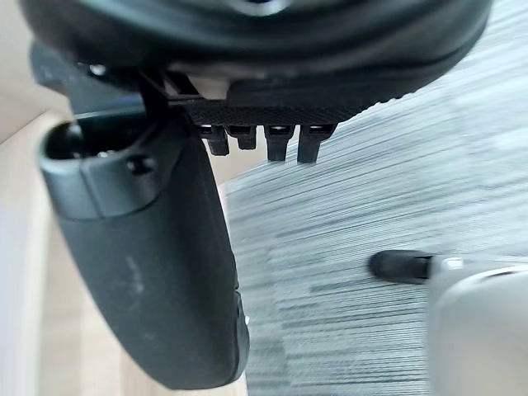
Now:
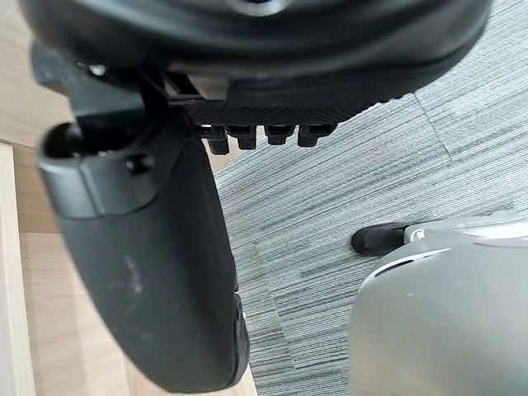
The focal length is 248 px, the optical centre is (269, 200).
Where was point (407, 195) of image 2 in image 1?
[435, 225]
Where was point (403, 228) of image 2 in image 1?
[426, 258]
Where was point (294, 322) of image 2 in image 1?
[297, 337]
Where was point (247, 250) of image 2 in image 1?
[259, 255]
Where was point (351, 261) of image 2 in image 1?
[366, 284]
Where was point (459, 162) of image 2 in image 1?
[495, 199]
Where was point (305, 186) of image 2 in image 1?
[328, 199]
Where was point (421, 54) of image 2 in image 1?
on the gripper
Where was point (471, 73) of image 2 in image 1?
[518, 110]
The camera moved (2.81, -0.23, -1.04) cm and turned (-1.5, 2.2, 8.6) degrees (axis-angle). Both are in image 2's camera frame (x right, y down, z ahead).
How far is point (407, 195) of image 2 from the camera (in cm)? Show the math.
In image 1: (435, 225)
Lens distortion: small
Corrected for the turn = (435, 225) rotated by (1.5, -2.2, -8.6) degrees = (423, 194)
Shift in x = 423 − 407 = 16 px
Pixels from centre = 423 − 269 = 154 px
Depth = (focal length × move right − pixels from centre × move ahead) ÷ shift = (248 × 2.81 − 154 × (-1.04)) ÷ 16 = (696.88 − (-160.16)) ÷ 16 = 857.04 ÷ 16 = 53.6 cm
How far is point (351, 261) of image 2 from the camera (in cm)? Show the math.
In image 1: (366, 284)
Lens distortion: small
Corrected for the turn = (366, 284) rotated by (1.5, -2.2, -8.6) degrees = (365, 261)
Shift in x = 365 − 351 = 14 px
Pixels from centre = 365 − 269 = 96 px
Depth = (focal length × move right − pixels from centre × move ahead) ÷ shift = (248 × 2.81 − 96 × (-1.04)) ÷ 14 = (696.88 − (-99.84)) ÷ 14 = 796.72 ÷ 14 = 56.9 cm
